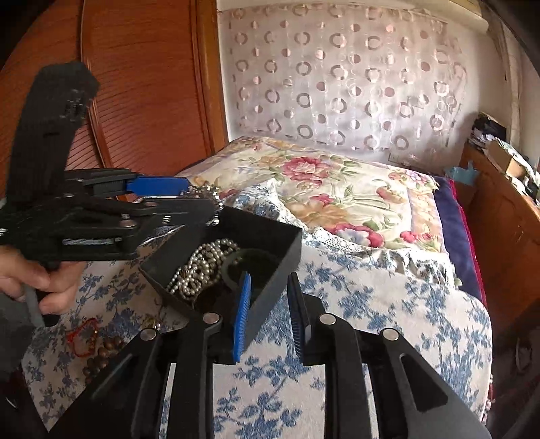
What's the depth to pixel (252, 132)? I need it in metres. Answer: 2.078 m
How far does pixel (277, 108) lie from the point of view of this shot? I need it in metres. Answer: 1.806 m
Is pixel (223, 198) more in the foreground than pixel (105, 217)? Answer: No
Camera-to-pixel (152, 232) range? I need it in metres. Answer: 0.105 m
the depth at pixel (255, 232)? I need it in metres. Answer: 0.238 m
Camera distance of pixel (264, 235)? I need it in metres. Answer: 0.233 m
